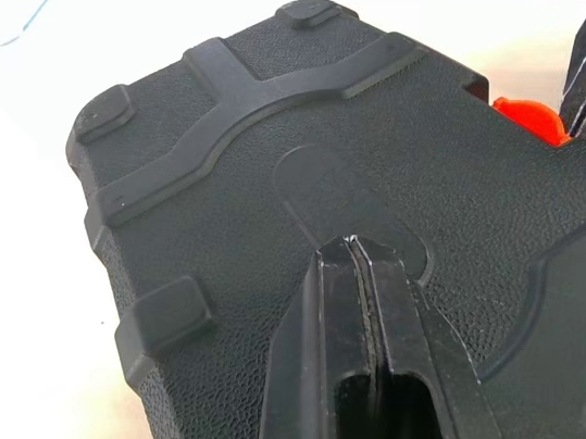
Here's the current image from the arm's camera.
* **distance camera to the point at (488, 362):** 92 millimeters
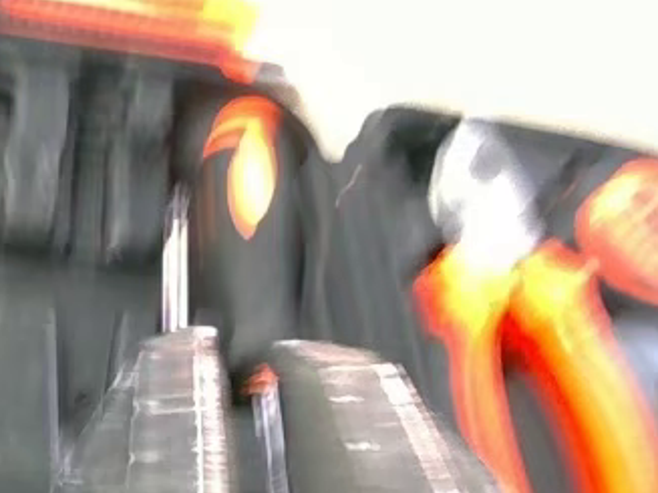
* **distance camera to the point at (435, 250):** 217 millimeters
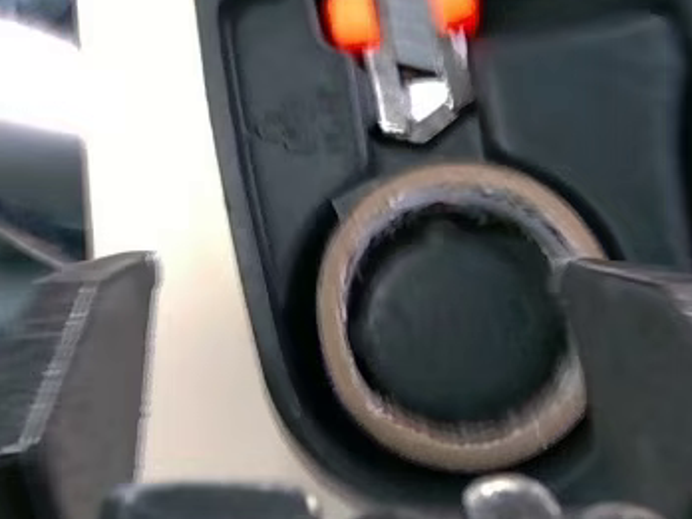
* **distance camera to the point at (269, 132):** 152 millimeters
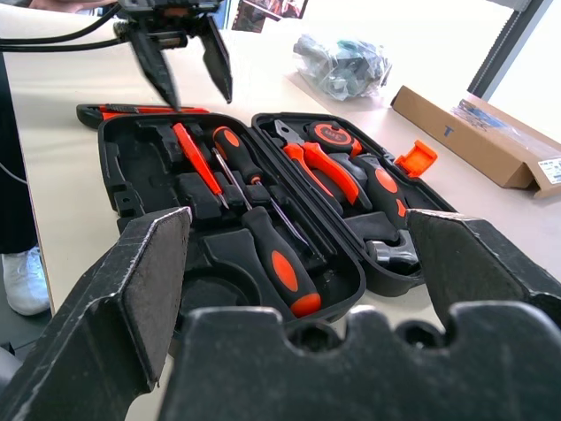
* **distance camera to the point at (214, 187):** 274 millimeters
